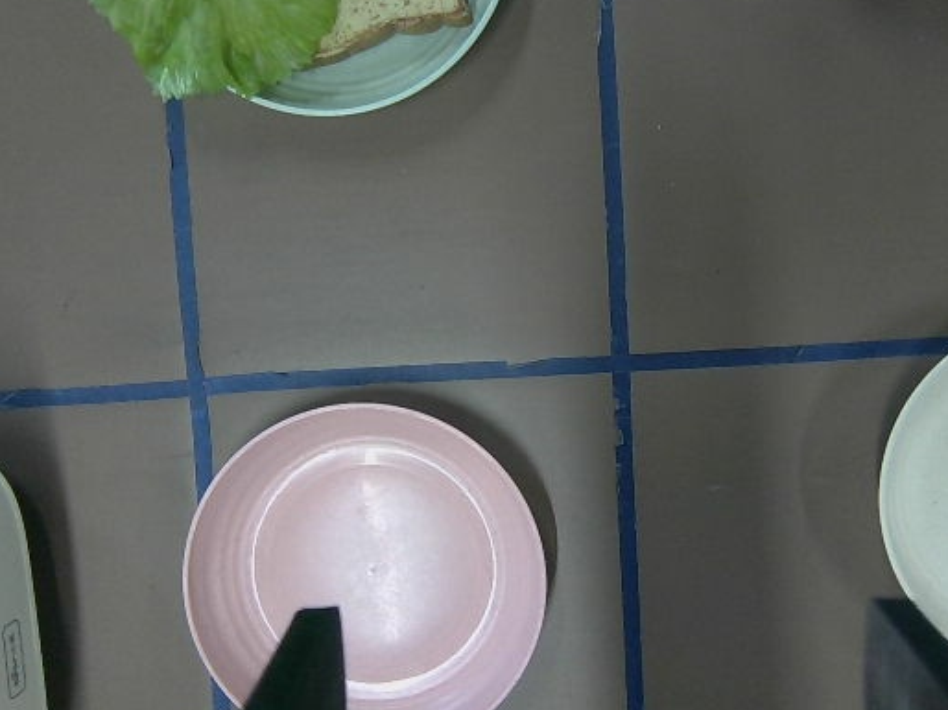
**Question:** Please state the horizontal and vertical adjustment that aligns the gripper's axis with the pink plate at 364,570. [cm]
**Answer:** The in-plane displacement from the gripper axis to the pink plate at 364,570 amounts to 11.3 cm to the left and 12.9 cm down.

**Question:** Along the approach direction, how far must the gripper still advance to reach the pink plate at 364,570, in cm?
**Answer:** 32.5 cm from the fingertips.

